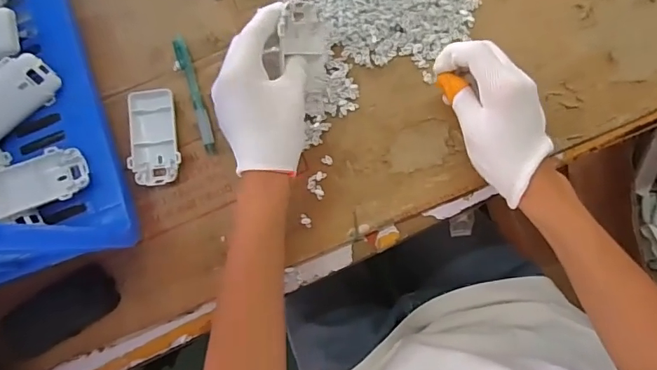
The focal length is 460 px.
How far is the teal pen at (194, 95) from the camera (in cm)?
48.4
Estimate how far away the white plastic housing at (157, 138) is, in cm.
47.8
